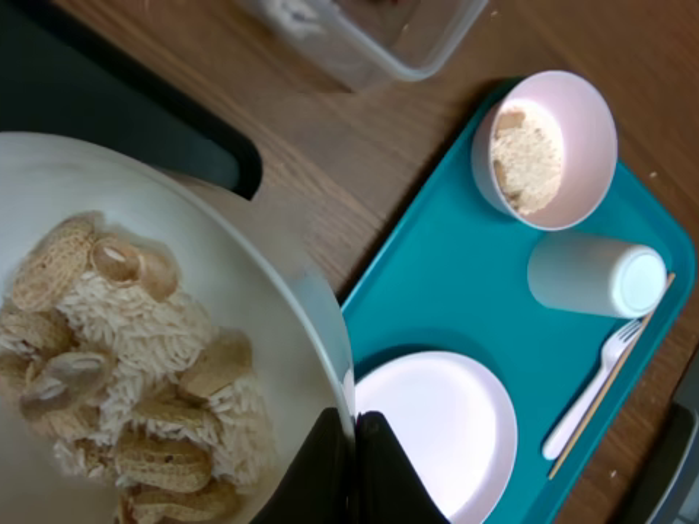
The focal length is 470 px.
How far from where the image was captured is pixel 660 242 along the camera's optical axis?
465mm

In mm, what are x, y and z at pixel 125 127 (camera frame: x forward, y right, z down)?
(306, -145, -87)

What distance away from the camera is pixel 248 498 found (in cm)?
12.1

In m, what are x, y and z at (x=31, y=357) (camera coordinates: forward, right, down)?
(0.125, -0.084, 0.025)

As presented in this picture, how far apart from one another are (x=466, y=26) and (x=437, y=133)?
0.114 m

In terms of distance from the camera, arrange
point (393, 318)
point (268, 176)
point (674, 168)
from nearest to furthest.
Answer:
point (268, 176), point (393, 318), point (674, 168)

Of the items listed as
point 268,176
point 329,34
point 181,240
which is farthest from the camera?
point 268,176

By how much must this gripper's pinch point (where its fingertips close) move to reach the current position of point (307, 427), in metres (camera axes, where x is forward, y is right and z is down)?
(0.022, -0.010, 0.007)

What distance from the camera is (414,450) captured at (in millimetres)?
404

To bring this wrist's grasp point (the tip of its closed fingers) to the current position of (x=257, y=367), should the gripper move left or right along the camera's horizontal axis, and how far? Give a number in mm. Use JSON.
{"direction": "left", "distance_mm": 24}

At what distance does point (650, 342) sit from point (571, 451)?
133mm

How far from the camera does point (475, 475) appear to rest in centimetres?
42.5

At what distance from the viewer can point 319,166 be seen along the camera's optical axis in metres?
0.353

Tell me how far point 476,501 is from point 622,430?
0.186 meters

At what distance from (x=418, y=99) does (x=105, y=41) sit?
221mm

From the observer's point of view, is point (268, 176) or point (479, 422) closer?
point (268, 176)

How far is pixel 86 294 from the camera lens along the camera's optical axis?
0.124 metres

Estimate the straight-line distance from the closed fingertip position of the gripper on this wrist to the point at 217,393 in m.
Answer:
0.043

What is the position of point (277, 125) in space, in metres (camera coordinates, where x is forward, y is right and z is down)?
(0.340, -0.052, -0.098)

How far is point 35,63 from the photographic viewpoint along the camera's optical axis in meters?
0.286

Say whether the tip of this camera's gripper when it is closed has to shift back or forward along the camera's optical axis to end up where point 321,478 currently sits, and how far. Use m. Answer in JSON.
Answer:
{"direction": "back", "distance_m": 0.030}

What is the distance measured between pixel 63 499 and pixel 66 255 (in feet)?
0.210

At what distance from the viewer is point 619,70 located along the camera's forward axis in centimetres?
43.2

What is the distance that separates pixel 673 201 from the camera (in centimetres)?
47.1

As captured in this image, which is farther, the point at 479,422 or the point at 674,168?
the point at 674,168

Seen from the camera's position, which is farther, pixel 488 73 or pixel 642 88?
pixel 642 88

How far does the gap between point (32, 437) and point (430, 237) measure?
30.8cm
